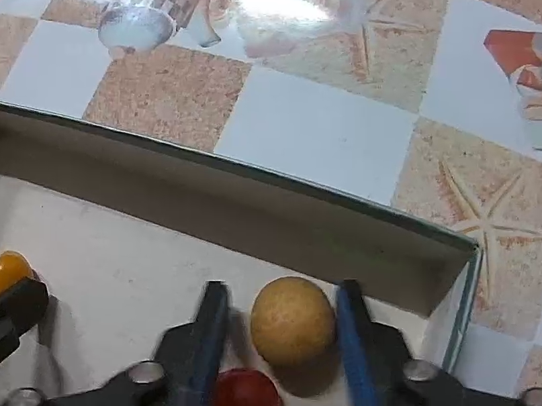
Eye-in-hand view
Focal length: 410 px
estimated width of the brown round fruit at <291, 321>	2.4 centimetres.
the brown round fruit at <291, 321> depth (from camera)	10.6 centimetres.
